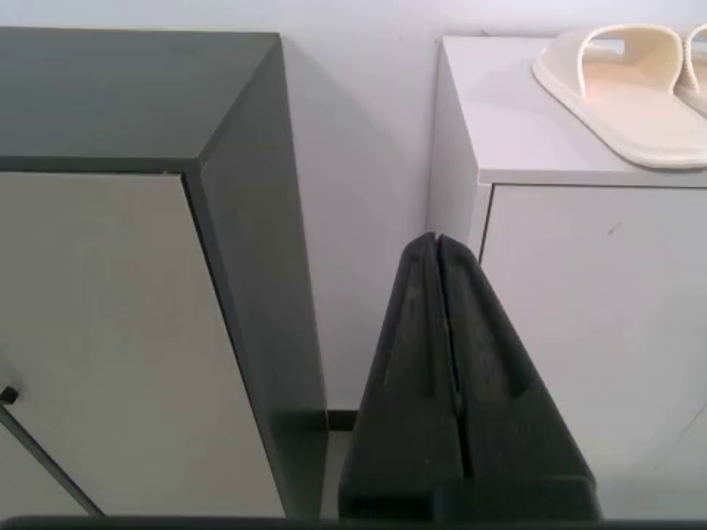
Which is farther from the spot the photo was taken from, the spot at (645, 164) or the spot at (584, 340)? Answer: spot at (584, 340)
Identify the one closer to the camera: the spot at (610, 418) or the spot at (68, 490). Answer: spot at (610, 418)
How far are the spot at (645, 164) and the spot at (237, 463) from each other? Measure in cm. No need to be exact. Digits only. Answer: 54
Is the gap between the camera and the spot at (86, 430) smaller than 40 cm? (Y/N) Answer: N
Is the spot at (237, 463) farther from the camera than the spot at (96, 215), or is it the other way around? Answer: spot at (237, 463)
